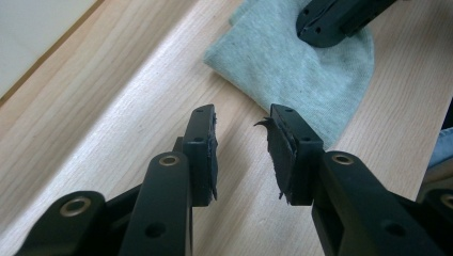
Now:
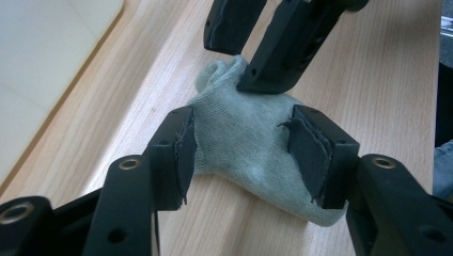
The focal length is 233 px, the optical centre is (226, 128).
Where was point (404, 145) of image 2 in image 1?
[423, 111]
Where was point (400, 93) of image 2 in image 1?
[432, 69]
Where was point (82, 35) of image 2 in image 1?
out of view
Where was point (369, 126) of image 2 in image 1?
[400, 88]
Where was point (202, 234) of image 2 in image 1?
[244, 137]
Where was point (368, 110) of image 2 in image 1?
[402, 75]
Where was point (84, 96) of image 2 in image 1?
out of view
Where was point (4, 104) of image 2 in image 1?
out of view
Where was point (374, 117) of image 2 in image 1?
[406, 82]
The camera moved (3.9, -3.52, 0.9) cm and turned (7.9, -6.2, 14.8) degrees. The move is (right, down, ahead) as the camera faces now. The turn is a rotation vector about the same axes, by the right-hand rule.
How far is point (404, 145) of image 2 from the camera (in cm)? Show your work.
Same point in image 1: (423, 111)
Lens distortion: small
Corrected for the turn = (423, 111) rotated by (-7.9, 6.2, -14.8) degrees = (459, 85)
Disparity in y = 85 − 145 = -60 px
Pixels from centre = 85 − 128 = -43 px
Depth = (focal length × move down − pixels from centre × move ahead) ÷ disparity = (233 × (-3.52) − (-43) × 0.9) ÷ (-60) = (-820.16 − (-38.7)) ÷ (-60) = -781.46 ÷ (-60) = 13.0 cm
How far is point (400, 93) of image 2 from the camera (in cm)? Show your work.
Same point in image 1: (432, 69)
Lens distortion: small
Corrected for the turn = (432, 69) rotated by (-7.9, 6.2, -14.8) degrees = (451, 41)
Disparity in y = 41 − 93 = -52 px
Pixels from centre = 41 − 128 = -87 px
Depth = (focal length × move down − pixels from centre × move ahead) ÷ disparity = (233 × (-3.52) − (-87) × 0.9) ÷ (-52) = (-820.16 − (-78.3)) ÷ (-52) = -741.86 ÷ (-52) = 14.3 cm
